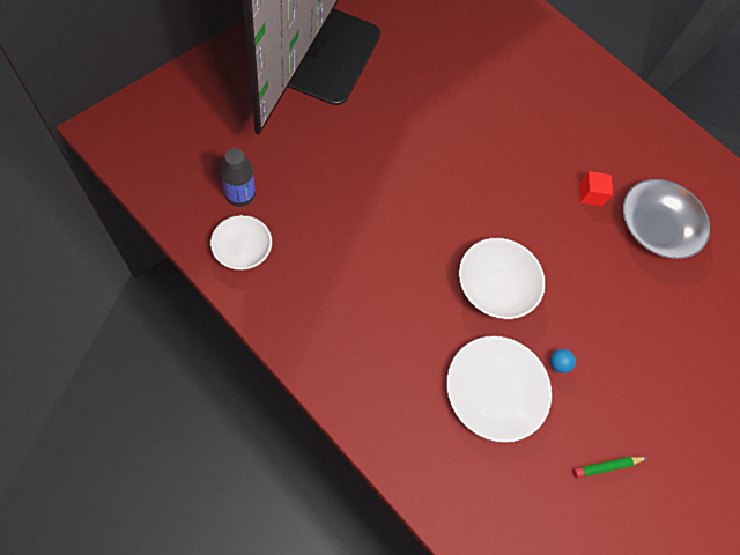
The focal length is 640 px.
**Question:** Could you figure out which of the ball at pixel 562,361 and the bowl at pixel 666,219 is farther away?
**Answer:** the bowl

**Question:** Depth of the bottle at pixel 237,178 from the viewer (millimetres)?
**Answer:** approximately 1027 mm

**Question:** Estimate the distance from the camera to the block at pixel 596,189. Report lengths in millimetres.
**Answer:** approximately 1149 mm

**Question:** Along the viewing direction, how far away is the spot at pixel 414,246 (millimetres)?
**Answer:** approximately 1110 mm

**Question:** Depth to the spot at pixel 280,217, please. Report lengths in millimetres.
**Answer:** approximately 1103 mm

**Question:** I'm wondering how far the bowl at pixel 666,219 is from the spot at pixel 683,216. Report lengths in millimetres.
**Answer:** approximately 32 mm

